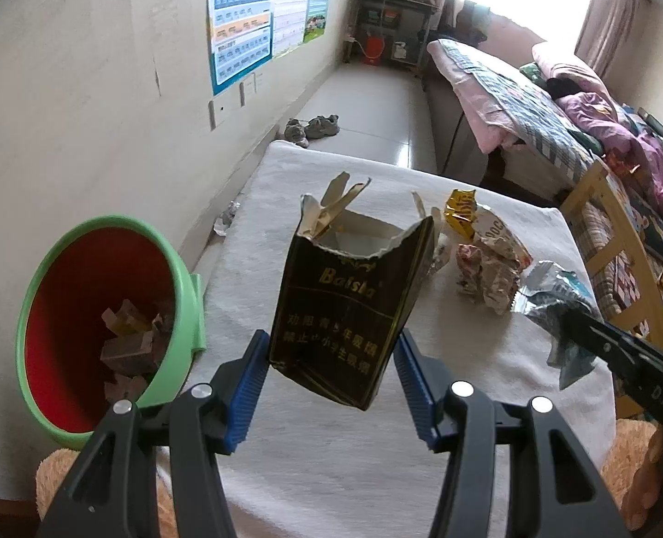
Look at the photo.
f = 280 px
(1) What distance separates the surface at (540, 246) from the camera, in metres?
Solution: approximately 0.342m
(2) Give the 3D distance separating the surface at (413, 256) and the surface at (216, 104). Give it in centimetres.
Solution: approximately 76.8cm
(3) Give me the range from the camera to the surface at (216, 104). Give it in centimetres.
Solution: approximately 62.6cm
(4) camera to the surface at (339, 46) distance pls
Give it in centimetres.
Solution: approximately 168.7cm
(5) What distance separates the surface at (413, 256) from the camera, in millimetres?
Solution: approximately 90mm
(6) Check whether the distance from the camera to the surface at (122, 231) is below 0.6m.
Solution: yes
